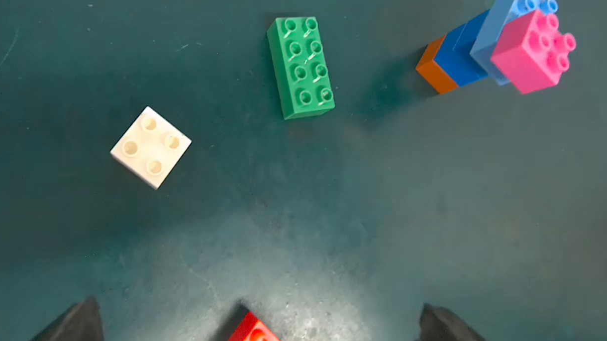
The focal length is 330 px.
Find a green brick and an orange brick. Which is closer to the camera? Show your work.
Green brick: at (296, 44), depth ~ 22.4 cm
Orange brick: at (429, 69), depth ~ 26.7 cm
Depths: 22.4 < 26.7
Closer: green brick
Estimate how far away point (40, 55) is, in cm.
19.3
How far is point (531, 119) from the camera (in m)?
0.311
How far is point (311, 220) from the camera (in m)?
0.226
